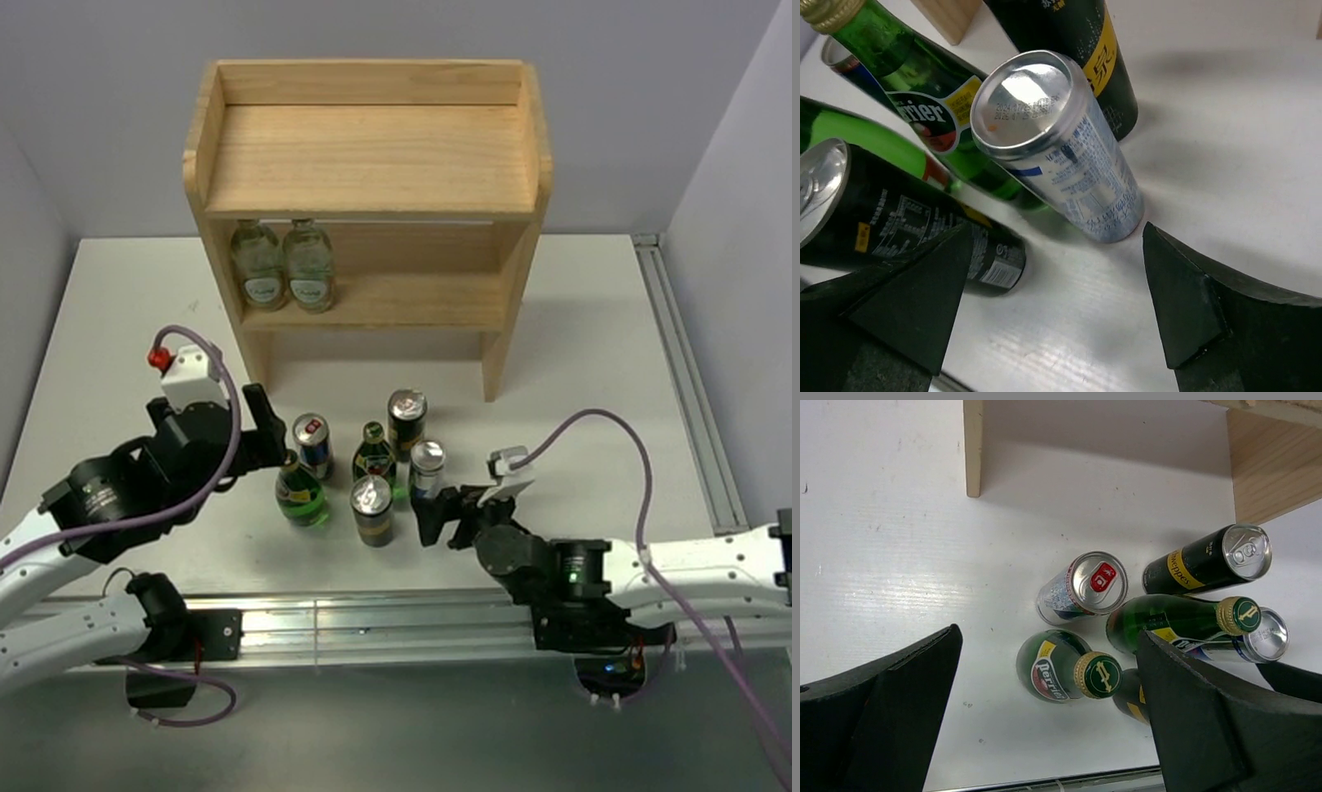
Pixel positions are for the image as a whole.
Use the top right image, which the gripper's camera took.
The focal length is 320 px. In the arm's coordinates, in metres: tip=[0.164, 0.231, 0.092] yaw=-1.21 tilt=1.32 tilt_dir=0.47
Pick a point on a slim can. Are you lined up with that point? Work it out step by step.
Slim can: at (1061, 147)
Going straight down, the gripper lands at: (1111, 268)
Error right in the image ≈ 0.019 m (as if seen from straight overhead; perspective puts the point's pixel left of the landing spot)
Error up in the image ≈ 0.024 m
Image right, in the arm's axes = (cos(yaw), sin(yaw)) = (cos(-1.21), sin(-1.21)) = (0.353, -0.936)
Image up, in the arm's axes = (-sin(yaw), cos(yaw)) = (0.936, 0.353)
Move = error right × image right + error up × image up = 0.019 × (0.353, -0.936) + 0.024 × (0.936, 0.353) = (0.029, -0.009) m
Goal = tip + move = (0.164, 0.231) + (0.029, -0.009) = (0.193, 0.222) m
Distance to move = √(0.029² + (-0.009)²) = 0.030 m
Lined up (within 0.02 m)? 0.030 ≥ 0.02, so no
